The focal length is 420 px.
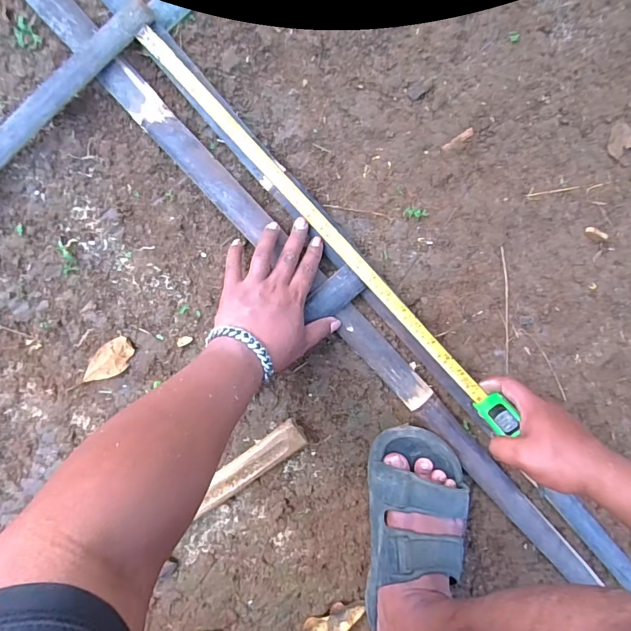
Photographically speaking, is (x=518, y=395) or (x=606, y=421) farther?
(x=606, y=421)

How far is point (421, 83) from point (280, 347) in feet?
1.108

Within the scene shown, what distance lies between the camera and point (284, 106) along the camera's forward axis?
0.480m

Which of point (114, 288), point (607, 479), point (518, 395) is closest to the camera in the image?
point (607, 479)

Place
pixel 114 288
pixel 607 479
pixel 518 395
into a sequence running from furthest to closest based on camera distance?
pixel 114 288 → pixel 518 395 → pixel 607 479

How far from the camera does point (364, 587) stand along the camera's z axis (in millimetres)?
548

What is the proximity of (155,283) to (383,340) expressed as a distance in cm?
27.9

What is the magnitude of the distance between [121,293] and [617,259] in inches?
23.70

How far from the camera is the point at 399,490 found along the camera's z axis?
489 millimetres

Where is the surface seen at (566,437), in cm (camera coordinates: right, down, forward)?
(23.7, 11.5, 39.4)

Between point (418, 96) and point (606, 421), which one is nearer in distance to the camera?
point (418, 96)

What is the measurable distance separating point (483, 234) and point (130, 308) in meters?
0.432

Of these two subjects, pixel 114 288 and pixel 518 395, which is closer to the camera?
pixel 518 395

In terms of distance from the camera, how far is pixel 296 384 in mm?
514

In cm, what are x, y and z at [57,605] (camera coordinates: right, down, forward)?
(-10.8, 12.2, 17.5)

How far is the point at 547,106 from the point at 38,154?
0.582 metres

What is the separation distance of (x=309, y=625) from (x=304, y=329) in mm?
408

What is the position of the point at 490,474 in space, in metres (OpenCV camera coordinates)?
(0.222, 0.201, 0.527)

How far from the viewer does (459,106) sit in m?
0.481

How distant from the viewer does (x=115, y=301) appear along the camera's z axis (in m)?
0.490

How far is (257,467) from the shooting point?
1.669 ft

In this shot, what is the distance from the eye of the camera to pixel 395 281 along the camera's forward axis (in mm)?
502

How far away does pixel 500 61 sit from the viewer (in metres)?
0.481
